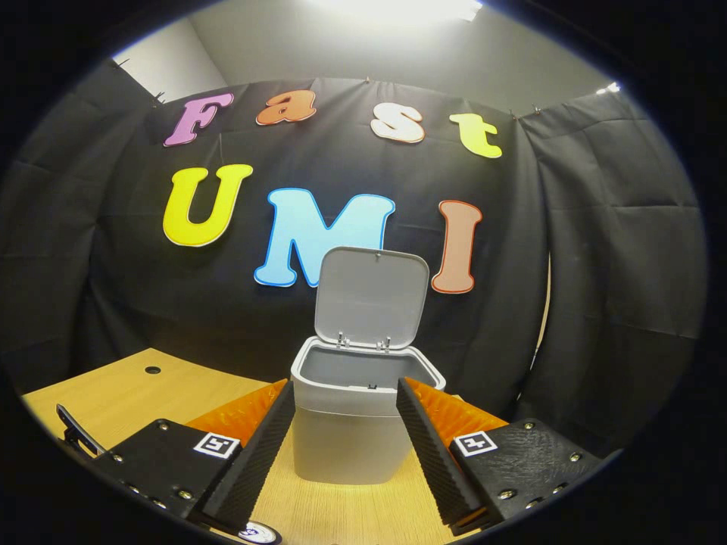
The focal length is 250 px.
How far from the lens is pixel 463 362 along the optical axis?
0.714m

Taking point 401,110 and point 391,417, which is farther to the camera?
point 401,110

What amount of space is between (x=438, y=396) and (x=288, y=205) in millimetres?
619

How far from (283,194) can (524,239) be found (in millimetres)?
781

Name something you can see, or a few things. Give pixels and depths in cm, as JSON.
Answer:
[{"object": "lid", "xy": [372, 295], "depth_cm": 43.3}, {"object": "bin", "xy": [351, 424], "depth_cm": 24.6}]

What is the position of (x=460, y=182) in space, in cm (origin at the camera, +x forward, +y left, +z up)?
(68.0, -31.8, 32.8)

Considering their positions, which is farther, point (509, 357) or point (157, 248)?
point (509, 357)

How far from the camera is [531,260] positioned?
2.191 ft

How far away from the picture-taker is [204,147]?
23.17 inches

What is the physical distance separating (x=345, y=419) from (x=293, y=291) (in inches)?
16.74

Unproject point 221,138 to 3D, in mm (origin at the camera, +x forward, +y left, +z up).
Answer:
(600, 479, 538)

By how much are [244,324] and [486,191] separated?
0.899m

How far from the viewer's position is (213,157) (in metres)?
0.593

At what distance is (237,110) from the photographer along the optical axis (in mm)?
612

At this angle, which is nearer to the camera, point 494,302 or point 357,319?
point 357,319

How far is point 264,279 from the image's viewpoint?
59.0 centimetres

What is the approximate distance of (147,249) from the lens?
0.547m

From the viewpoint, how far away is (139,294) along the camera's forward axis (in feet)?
1.802
